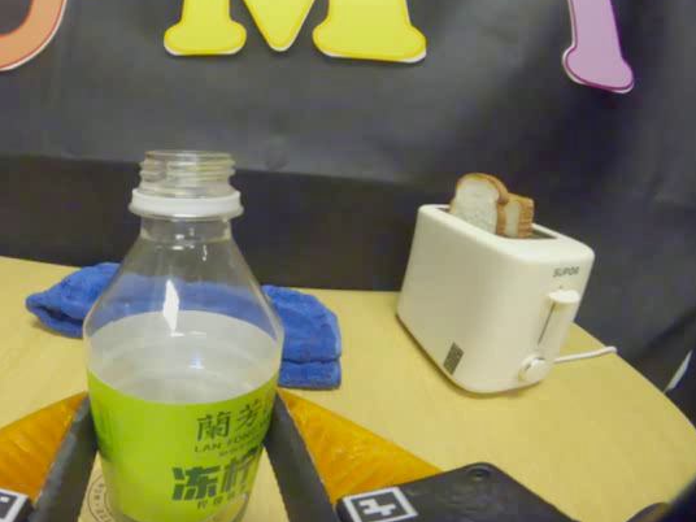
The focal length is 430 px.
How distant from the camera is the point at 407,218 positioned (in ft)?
1.855

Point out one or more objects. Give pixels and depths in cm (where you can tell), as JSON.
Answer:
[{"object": "water bottle", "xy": [183, 359]}, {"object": "white toaster", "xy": [495, 296], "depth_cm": 36.0}, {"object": "blue cloth", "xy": [309, 322], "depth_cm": 44.3}, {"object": "round coaster", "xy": [104, 509]}]

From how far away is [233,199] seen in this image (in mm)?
117

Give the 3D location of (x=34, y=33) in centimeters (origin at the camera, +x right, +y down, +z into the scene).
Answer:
(-47.7, -42.8, 43.4)

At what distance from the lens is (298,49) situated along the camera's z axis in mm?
482

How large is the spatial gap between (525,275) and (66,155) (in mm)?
623

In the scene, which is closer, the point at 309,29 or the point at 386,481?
the point at 386,481

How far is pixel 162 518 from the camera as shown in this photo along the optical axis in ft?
0.374

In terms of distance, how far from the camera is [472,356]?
15.14 inches

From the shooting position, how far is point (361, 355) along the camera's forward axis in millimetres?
453

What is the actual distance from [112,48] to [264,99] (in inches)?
10.00

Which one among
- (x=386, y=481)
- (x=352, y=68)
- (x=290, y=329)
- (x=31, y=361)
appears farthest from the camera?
(x=352, y=68)

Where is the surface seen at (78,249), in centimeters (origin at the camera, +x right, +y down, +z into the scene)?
(-41.7, -1.2, 55.3)

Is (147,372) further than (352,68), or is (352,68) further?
(352,68)

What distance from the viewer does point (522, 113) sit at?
51.1cm

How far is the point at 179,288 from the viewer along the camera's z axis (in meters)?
0.108

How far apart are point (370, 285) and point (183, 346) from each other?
1.707 ft

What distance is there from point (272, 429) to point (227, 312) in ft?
0.184
